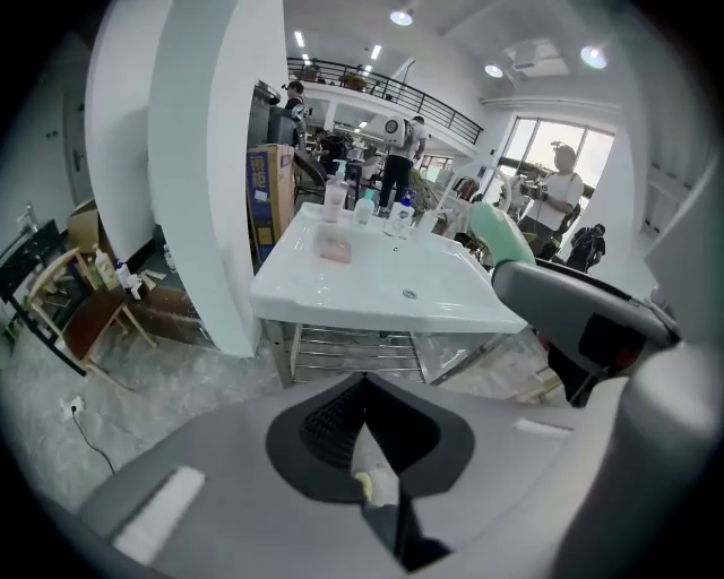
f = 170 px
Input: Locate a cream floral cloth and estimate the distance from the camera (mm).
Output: not in this picture
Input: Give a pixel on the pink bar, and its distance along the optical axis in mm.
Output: (335, 249), 480 millimeters
